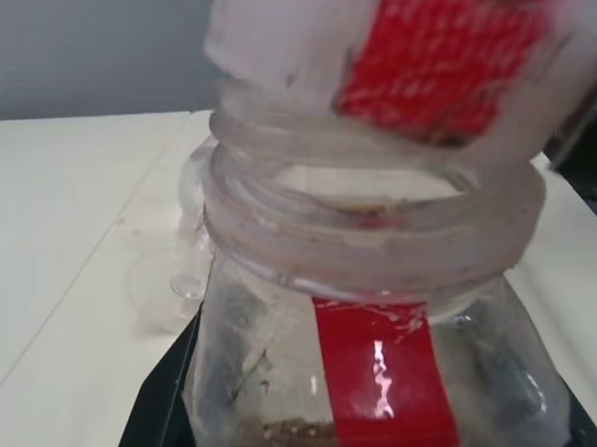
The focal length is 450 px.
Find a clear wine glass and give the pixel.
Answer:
(168, 282)

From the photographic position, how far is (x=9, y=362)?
275 millimetres

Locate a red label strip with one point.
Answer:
(385, 408)

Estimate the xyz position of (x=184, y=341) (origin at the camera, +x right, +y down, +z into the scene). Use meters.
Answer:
(-0.019, 0.020, 0.074)

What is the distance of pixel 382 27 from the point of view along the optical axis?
9.5 cm

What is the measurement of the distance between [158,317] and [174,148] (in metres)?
0.29

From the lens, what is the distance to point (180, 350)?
0.07 m

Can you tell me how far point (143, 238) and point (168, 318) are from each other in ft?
0.36

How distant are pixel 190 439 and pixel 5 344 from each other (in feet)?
0.95

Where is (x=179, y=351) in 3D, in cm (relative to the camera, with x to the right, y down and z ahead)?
(-2.0, 2.1, 7.3)

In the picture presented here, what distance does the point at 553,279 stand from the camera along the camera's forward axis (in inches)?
12.90

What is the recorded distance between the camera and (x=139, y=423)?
0.06 metres

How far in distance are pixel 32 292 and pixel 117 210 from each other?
116 mm

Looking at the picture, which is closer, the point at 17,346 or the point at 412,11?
the point at 412,11

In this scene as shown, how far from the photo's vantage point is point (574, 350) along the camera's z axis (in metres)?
0.28

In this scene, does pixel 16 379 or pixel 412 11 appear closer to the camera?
pixel 412 11

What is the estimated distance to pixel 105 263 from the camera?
0.35m

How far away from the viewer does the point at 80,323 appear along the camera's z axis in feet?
0.97
